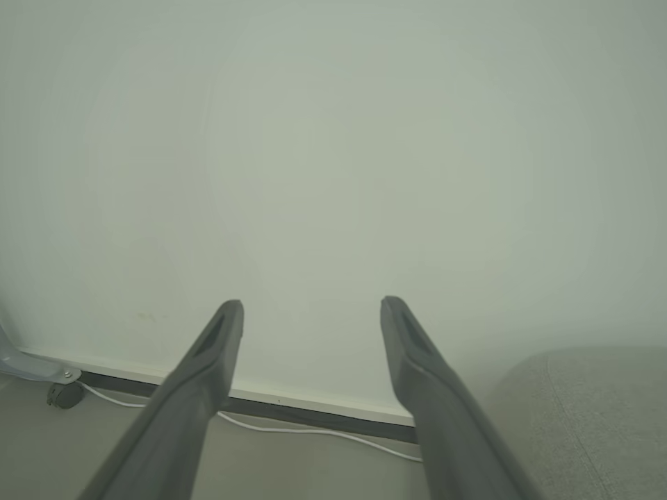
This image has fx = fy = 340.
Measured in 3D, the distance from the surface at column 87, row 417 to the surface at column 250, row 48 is 738 mm.
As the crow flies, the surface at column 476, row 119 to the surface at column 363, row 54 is 151 mm.
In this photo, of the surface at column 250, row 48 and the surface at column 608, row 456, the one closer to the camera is the surface at column 608, row 456.
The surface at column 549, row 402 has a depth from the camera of 310 mm.
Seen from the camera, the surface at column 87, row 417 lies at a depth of 629 mm.
